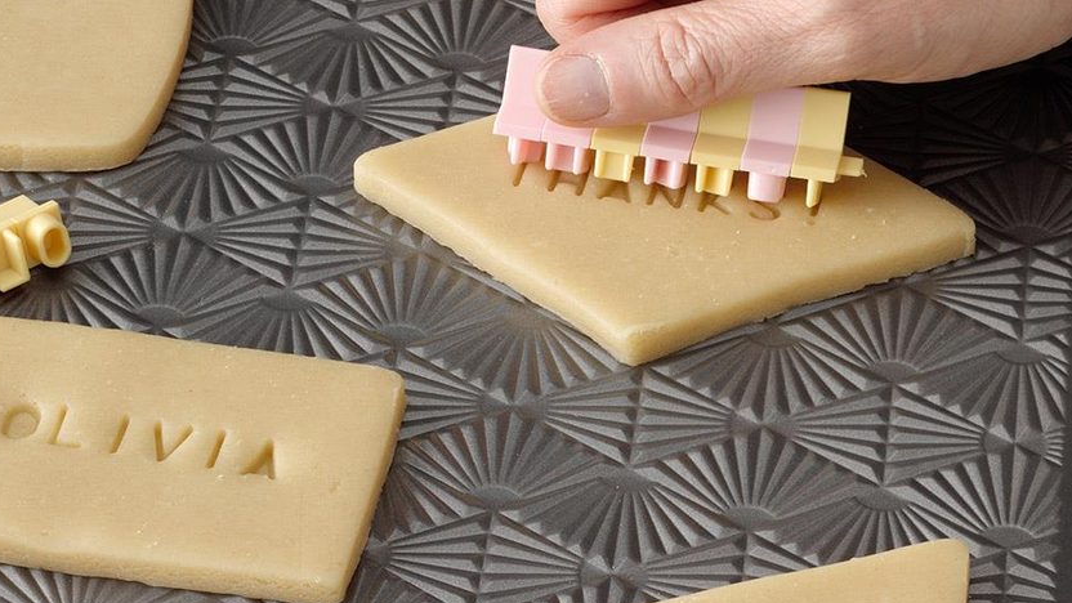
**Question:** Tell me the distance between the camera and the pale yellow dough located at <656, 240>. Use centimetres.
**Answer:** The depth is 62.9 centimetres.

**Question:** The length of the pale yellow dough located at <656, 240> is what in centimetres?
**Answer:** I make the pale yellow dough located at <656, 240> about 12.7 centimetres.

